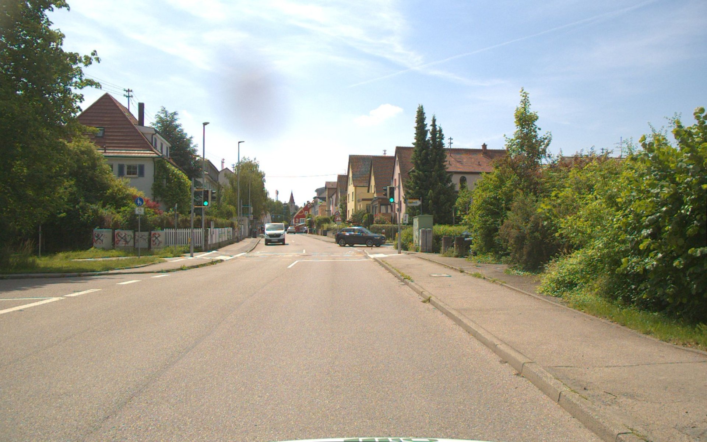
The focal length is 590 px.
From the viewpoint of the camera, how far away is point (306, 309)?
10.9 meters

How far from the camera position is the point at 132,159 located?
50232mm

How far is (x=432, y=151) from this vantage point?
58664 mm

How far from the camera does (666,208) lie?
819cm

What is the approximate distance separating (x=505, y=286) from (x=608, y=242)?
3709 millimetres

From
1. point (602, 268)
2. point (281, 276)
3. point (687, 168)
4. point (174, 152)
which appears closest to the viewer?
point (687, 168)

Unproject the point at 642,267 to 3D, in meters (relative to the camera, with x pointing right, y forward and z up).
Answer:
(4.11, 8.64, -0.70)

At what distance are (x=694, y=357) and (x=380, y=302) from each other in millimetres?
6440

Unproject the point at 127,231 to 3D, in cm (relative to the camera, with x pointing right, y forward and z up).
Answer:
(-1471, 3781, -88)

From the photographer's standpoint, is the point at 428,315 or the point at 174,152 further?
the point at 174,152

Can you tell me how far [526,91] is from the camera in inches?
1006

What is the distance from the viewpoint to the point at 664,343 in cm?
711

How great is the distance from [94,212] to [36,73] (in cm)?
2109

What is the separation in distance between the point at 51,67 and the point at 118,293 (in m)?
12.4

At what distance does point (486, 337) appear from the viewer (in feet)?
25.1

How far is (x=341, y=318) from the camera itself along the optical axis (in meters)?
9.76

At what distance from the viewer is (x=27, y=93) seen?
2188 cm

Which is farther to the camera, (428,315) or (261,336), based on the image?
(428,315)

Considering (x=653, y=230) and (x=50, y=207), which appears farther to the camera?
(x=50, y=207)

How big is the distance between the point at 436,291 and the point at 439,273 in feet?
15.9

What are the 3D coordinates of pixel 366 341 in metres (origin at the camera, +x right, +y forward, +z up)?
(0.09, 7.80, -1.56)

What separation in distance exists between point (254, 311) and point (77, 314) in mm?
3040

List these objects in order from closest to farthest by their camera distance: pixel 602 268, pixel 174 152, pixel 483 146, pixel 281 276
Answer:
pixel 602 268
pixel 281 276
pixel 174 152
pixel 483 146
